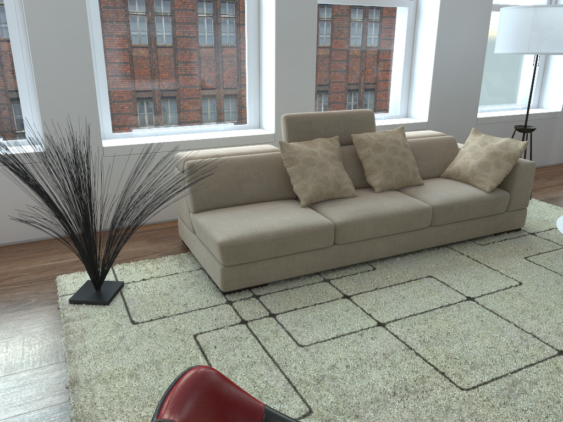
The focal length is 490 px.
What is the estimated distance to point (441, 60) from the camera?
16.0ft

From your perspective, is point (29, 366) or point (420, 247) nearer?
point (29, 366)

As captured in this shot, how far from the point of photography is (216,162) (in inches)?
129

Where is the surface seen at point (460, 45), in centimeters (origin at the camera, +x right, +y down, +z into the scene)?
(181, -167, 493)

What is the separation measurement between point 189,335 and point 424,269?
162 cm

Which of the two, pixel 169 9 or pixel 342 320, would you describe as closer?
pixel 342 320

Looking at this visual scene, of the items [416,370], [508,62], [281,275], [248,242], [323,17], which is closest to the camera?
[416,370]

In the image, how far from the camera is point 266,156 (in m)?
3.44

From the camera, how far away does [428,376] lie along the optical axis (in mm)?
2195

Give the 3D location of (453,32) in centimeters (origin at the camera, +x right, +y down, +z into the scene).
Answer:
(170, -177, 484)

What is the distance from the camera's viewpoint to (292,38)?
13.5 ft

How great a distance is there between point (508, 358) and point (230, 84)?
10.3 feet

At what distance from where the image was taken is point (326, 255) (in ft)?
10.2

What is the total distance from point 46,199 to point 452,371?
2.10m

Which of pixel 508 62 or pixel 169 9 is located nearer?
pixel 169 9

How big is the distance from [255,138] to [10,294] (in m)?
2.23

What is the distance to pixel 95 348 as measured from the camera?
2.38 metres

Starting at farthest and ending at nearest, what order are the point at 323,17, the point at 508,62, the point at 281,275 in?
the point at 508,62, the point at 323,17, the point at 281,275

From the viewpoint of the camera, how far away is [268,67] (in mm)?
4241

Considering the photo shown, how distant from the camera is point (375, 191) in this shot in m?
3.58

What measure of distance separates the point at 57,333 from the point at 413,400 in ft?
5.87

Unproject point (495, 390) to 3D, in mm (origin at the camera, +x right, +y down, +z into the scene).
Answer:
(925, 776, 2107)

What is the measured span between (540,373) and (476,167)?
74.6 inches
